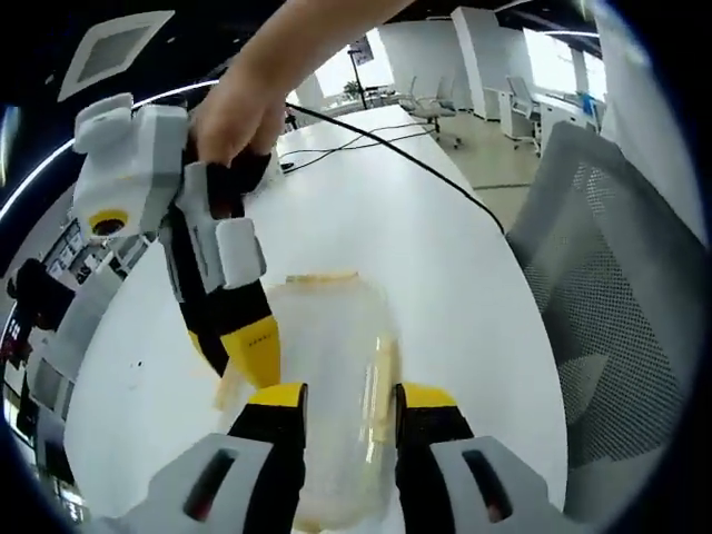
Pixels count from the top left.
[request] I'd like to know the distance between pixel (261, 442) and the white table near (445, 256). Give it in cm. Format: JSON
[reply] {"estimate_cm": 26.2}
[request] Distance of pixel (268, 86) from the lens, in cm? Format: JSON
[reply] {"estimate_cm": 10.1}
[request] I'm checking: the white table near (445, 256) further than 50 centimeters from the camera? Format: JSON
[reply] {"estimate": false}
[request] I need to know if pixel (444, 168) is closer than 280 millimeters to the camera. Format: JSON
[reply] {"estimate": false}
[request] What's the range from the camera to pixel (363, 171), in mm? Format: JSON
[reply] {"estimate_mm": 509}
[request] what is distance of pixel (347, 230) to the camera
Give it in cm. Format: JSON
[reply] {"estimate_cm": 35.3}
